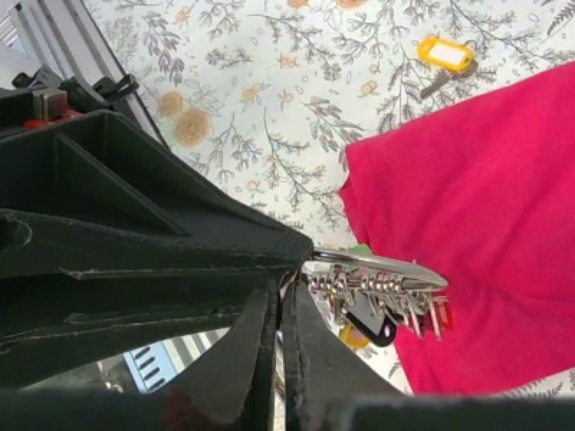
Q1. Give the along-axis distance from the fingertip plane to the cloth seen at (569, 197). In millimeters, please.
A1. 185 millimeters

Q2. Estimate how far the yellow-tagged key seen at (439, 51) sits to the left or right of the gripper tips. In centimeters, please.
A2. 13.0 centimeters right

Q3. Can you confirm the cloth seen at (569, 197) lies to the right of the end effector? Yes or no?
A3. Yes

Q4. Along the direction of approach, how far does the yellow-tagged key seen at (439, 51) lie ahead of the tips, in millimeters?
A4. 336 millimeters

